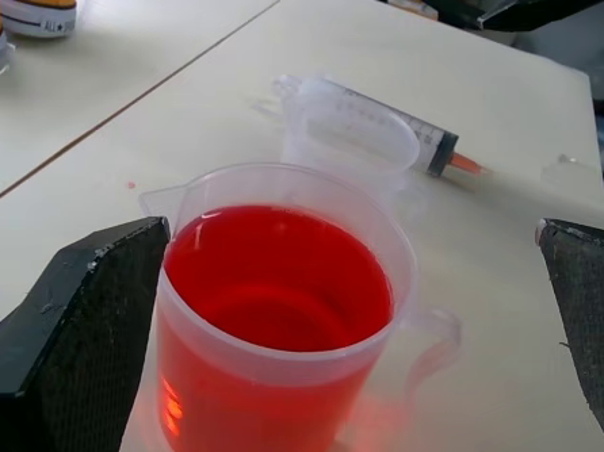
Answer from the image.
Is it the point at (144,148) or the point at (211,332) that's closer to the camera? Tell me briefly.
It's the point at (211,332).
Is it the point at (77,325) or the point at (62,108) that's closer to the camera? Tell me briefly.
It's the point at (77,325).
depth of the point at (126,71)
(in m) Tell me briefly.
Maybe 0.436 meters.
